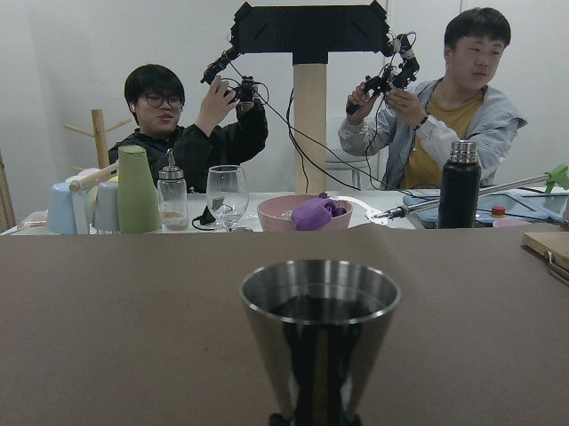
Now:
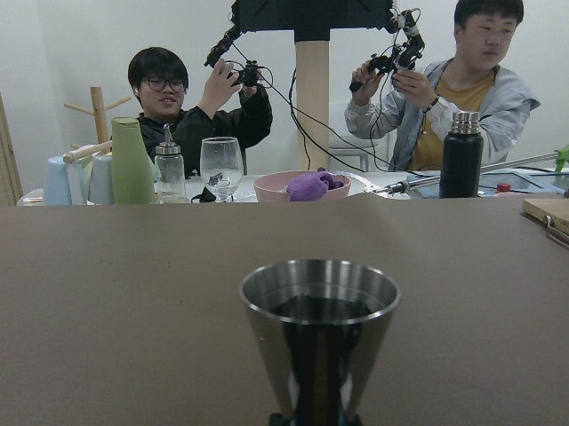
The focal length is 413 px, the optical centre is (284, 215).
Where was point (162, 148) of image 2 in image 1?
[165, 173]
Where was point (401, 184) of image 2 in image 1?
[401, 209]
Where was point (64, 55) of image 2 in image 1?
[56, 67]
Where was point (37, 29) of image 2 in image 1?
[29, 41]
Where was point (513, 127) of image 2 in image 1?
[500, 145]
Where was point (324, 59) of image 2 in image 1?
[321, 82]
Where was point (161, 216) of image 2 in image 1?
[170, 247]
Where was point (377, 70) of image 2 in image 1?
[372, 91]
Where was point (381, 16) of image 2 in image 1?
[378, 40]
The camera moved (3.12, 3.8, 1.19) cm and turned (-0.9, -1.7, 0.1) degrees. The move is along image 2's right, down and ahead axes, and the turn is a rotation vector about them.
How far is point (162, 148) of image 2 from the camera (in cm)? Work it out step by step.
Match in image 1: (165, 173)
Lens distortion: small
Without the rotation = (165, 173) rotated by (0.9, 1.7, -0.1) degrees = (178, 167)
Disparity in y = 167 - 148 = 19 px
Pixels from centre = 167 - 215 = -48 px
Depth = (focal length × move down - pixels from centre × move ahead) / disparity = (413 × 3.8 - (-48) × 1.19) / 19 = (1569.4 - (-57.12)) / 19 = 1626.52 / 19 = 85.6 cm
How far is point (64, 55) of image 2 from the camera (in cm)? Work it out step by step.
Match in image 1: (56, 67)
Lens distortion: small
Without the rotation = (56, 67) rotated by (0.9, 1.7, -0.1) degrees = (70, 62)
Disparity in y = 62 - 55 = 7 px, too small to triangulate
Depth by eye ≈ 237.0 cm
